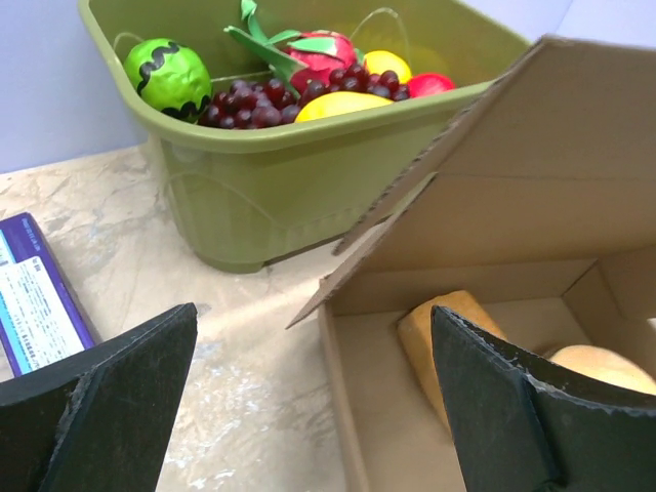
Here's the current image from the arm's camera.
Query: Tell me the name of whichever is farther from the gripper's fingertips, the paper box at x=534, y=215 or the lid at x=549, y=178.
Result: the paper box
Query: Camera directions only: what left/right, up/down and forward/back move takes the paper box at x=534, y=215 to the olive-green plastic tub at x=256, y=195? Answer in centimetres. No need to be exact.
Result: 16 cm left, then 2 cm up, then 7 cm forward
